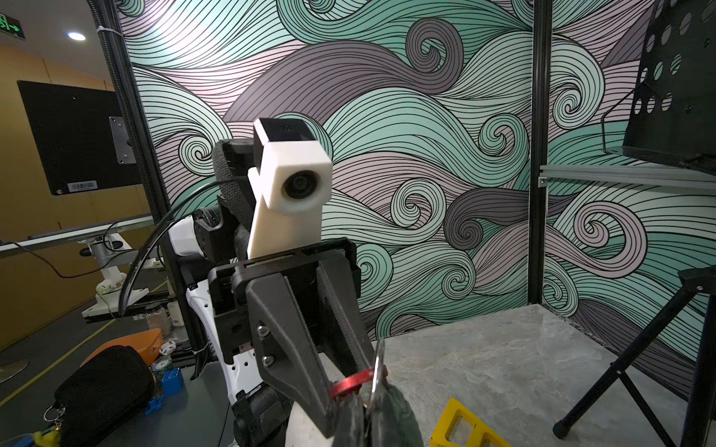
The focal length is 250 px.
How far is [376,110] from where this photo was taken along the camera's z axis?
25.72 inches

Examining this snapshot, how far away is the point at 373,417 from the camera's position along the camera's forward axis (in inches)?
2.70

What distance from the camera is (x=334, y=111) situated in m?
0.634

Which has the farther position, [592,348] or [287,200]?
[592,348]

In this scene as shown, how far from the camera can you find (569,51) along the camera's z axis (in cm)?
63.1

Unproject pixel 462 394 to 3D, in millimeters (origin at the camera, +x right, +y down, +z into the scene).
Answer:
(208, 344, 530)

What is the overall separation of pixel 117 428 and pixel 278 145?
2.439 ft

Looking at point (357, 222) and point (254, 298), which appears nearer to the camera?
point (254, 298)

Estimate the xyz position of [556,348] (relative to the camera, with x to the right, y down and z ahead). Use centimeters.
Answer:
(47.7, 29.8, 62.5)

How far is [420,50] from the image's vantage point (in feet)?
2.111

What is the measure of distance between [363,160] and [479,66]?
15.37 inches

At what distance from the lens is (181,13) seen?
21.23 inches

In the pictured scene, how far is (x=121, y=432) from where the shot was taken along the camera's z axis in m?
0.507

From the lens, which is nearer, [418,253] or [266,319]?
[266,319]

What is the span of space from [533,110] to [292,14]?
681mm

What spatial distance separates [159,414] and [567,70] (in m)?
1.223

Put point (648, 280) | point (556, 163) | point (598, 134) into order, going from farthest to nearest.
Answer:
point (556, 163) → point (598, 134) → point (648, 280)

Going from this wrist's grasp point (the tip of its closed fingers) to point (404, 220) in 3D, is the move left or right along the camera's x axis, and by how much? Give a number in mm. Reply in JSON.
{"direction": "right", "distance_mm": 110}

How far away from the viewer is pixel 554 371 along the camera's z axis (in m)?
0.562

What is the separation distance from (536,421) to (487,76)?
0.749m

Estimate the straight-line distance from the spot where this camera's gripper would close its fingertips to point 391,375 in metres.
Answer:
0.594

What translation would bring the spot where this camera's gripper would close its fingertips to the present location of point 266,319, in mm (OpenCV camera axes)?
(-56, -3, 36)

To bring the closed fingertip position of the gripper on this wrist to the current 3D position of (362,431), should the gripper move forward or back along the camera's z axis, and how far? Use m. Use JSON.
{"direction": "back", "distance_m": 0.031}

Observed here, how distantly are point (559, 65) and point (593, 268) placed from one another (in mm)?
499

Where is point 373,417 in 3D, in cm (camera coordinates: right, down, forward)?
(0.3, 5.1, 6.9)

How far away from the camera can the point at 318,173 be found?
0.132m

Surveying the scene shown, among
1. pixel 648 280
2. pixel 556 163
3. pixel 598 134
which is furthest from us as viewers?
pixel 556 163
